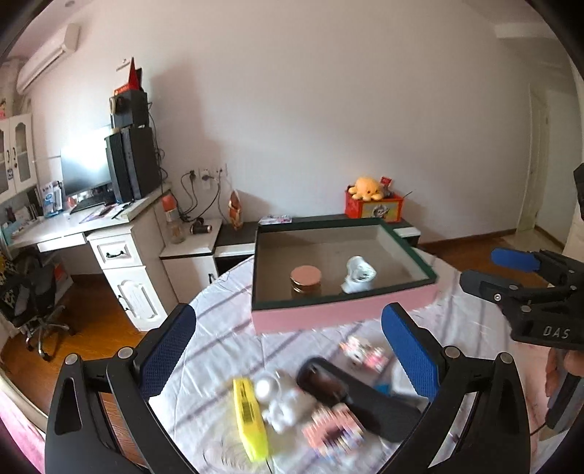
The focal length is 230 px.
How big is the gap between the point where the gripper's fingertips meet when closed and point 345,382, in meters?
0.14

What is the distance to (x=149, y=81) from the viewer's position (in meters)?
0.91

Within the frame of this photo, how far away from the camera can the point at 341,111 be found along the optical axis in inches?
45.64

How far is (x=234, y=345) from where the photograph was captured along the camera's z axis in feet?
0.89

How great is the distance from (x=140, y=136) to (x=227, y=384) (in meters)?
1.17

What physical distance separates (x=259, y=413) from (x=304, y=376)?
0.211 feet

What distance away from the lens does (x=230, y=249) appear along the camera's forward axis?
3.681 feet

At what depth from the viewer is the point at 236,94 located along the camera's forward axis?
1050 mm

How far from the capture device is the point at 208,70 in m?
0.95

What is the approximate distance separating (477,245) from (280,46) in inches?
95.75

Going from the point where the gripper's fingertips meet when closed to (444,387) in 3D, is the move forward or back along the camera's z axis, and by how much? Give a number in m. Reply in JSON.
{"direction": "back", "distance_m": 0.085}

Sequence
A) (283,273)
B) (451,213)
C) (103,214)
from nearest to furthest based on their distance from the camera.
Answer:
(283,273)
(103,214)
(451,213)

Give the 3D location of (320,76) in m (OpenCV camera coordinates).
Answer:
(0.198, -0.955, 1.048)

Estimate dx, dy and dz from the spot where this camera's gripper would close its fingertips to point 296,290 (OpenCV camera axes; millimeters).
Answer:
(15, 36, 179)

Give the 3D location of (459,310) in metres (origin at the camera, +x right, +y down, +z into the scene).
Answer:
(0.286, 0.117, 0.277)

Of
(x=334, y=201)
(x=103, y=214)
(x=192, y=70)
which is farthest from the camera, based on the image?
(x=334, y=201)

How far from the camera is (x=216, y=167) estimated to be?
1.23 m

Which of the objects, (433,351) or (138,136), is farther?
(138,136)

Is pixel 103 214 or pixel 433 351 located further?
pixel 103 214

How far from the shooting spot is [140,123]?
0.88 m

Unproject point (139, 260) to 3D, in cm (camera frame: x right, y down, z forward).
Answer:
(-65.6, 9.2, 85.2)

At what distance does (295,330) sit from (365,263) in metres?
0.15

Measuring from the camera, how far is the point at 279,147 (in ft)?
4.02

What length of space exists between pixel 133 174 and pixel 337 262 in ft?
3.31

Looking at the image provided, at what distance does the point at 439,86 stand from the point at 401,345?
6.226 ft

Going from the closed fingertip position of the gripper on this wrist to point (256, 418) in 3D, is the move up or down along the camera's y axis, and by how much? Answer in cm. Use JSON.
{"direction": "down", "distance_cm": 14.4}

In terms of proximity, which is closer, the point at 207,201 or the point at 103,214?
the point at 103,214
